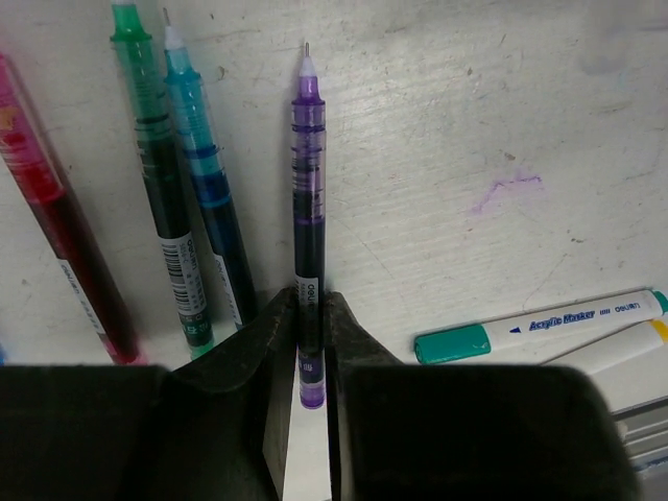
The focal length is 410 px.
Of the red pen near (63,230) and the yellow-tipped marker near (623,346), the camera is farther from the yellow-tipped marker.
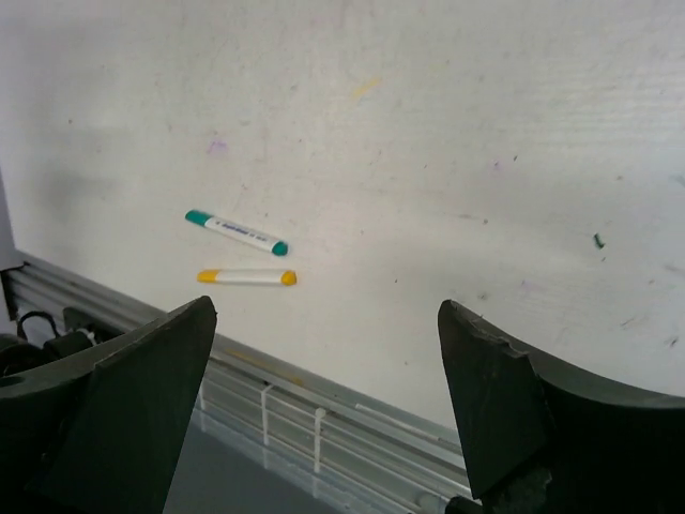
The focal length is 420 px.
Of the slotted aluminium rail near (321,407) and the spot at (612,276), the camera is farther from the slotted aluminium rail near (321,407).
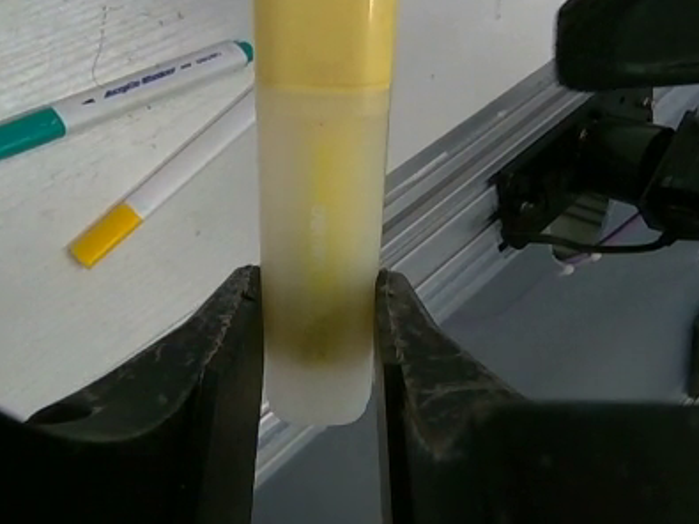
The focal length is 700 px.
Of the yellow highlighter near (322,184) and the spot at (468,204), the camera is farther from the spot at (468,204).
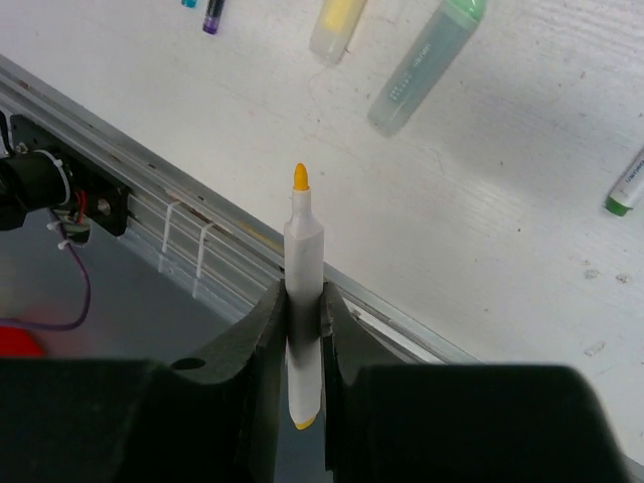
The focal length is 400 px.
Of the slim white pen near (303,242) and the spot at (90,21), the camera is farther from the spot at (90,21).
